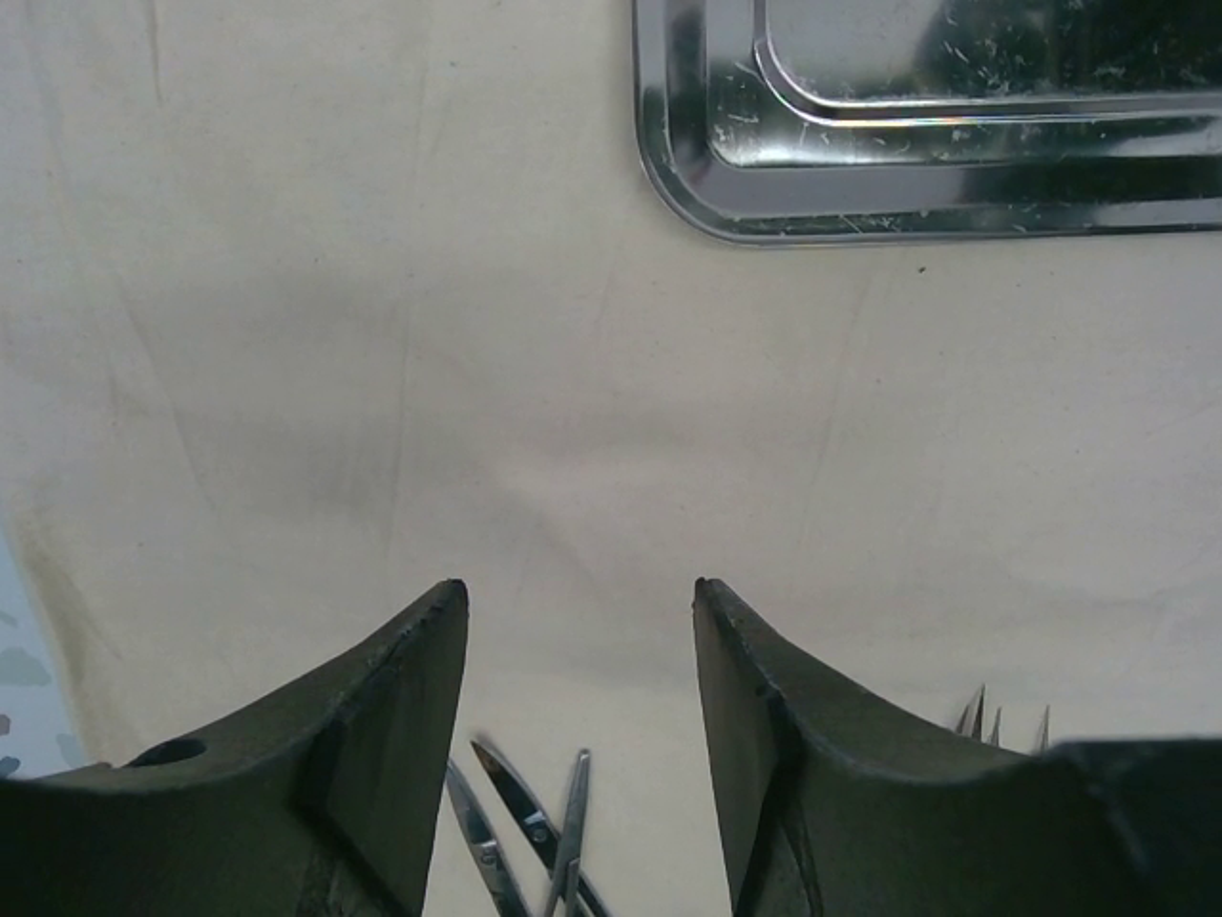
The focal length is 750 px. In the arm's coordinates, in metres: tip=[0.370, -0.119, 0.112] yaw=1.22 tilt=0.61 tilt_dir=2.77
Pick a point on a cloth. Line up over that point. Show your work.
Cloth: at (478, 383)
Where the gripper would land: (589, 473)
Gap right in the image ≈ -0.034 m
Gap up in the image ≈ 0.029 m
Image right, in the arm's axes = (cos(yaw), sin(yaw)) = (cos(1.22), sin(1.22)) = (0.344, 0.939)
Image up, in the arm's axes = (-sin(yaw), cos(yaw)) = (-0.939, 0.344)
Move = gap right × image right + gap up × image up = -0.034 × (0.344, 0.939) + 0.029 × (-0.939, 0.344) = (-0.039, -0.022) m
Goal = tip + move = (0.370, -0.119) + (-0.039, -0.022) = (0.331, -0.141) m
Length of the move = √((-0.039)² + (-0.022)²) = 0.045 m
Lined up before the move (within 0.02 m)? 0.045 ≥ 0.02, so no
